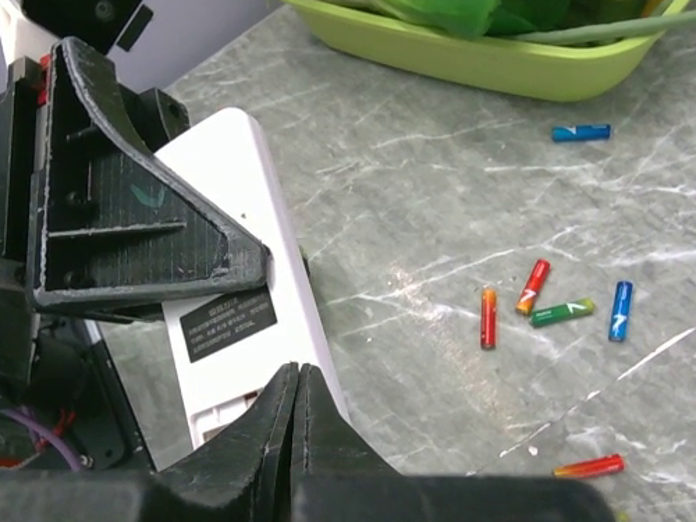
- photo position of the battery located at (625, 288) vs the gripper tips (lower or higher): higher
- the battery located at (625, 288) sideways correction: right by 220mm
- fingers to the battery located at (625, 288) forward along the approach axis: 178mm
